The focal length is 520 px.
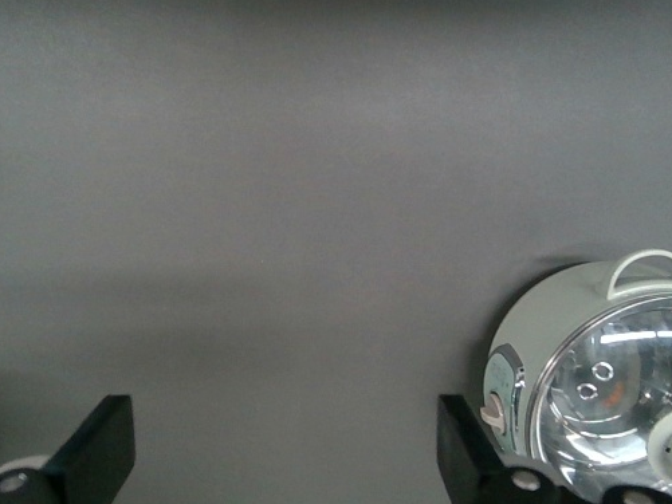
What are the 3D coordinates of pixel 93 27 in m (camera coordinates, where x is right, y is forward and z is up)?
(-0.257, 0.524, 0.238)

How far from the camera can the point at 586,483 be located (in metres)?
0.536

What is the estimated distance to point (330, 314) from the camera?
1.944ft

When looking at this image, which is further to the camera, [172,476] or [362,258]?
[172,476]

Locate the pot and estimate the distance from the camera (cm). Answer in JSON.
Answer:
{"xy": [621, 381], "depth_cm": 48.7}

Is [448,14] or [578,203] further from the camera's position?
[578,203]

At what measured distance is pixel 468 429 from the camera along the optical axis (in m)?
0.130

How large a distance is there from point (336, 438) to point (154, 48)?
485mm

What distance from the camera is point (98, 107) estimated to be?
54.1 centimetres

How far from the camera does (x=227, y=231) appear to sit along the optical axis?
570 millimetres

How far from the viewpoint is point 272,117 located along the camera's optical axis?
54.7 centimetres

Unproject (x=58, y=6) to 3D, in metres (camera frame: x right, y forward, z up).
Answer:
(-0.293, 0.519, 0.260)

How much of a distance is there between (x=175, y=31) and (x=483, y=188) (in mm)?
369

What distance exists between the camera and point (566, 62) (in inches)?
21.36

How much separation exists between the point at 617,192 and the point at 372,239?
269 mm

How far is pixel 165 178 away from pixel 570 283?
436 millimetres

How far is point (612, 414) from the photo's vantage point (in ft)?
1.757

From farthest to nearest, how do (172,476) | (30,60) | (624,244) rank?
1. (172,476)
2. (624,244)
3. (30,60)
